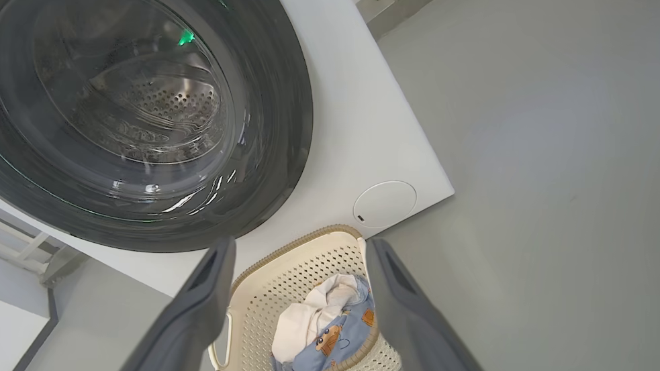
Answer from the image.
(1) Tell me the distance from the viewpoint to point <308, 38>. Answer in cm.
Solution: 37.1 cm
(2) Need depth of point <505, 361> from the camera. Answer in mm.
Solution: 398 mm
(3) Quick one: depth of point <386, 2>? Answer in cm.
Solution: 105.8 cm
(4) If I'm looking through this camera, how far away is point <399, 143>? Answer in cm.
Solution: 48.1 cm
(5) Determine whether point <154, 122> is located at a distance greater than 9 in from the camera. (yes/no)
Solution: yes
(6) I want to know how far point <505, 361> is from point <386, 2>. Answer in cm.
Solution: 101.7 cm
